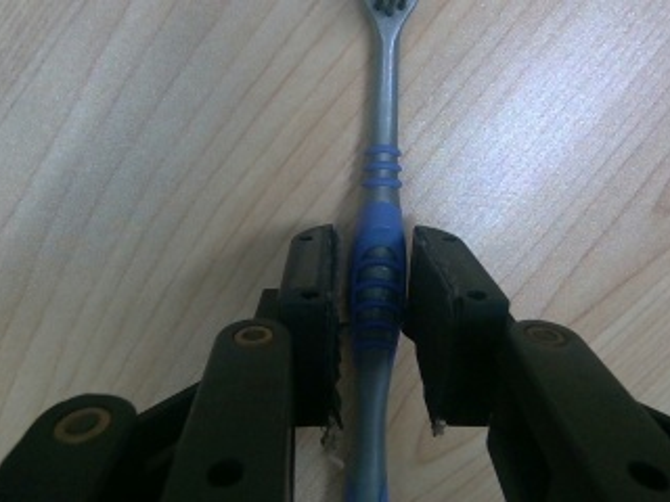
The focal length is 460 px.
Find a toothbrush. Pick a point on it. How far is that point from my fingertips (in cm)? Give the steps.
Where the fingertips would meet: at (369, 281), depth ≈ 11.4 cm
Toothbrush: at (377, 254), depth ≈ 9.0 cm
Forward = object depth - fingertip depth = 9.0 - 11.4 = -2.4 cm
Right of the fingertips ≈ 0.0 cm
Down from the fingertips ≈ -0.7 cm
Distance = √(forward² + right² + down²) = √((-2.4)² + 0.0² + (-0.7)²) = 2.5 cm
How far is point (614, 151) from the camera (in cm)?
10.7
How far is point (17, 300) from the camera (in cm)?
10.8
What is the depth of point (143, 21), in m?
0.096
